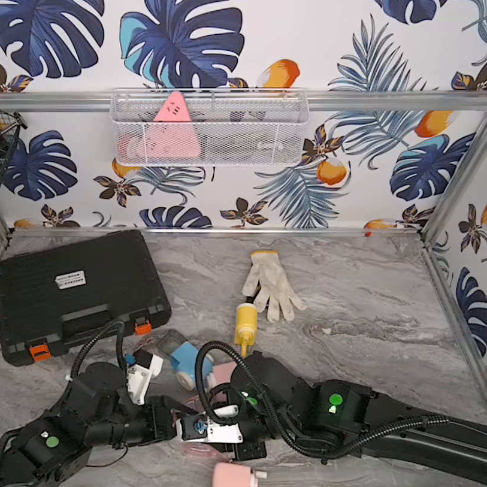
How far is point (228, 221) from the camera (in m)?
1.267
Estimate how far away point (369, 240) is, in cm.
124.3
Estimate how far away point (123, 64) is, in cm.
90.7
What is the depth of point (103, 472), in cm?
84.6
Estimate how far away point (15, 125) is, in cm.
94.9
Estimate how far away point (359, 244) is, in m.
1.226
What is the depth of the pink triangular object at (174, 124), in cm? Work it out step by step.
Actual size ≈ 13.2 cm
Opposite edges: (174, 91), (174, 158)
Size in pixels = 158 − 91 = 67 px
Focal length ≈ 450 px
Depth = focal length × actual size / size in pixels = 450 × 13.2 / 67 = 88.7 cm
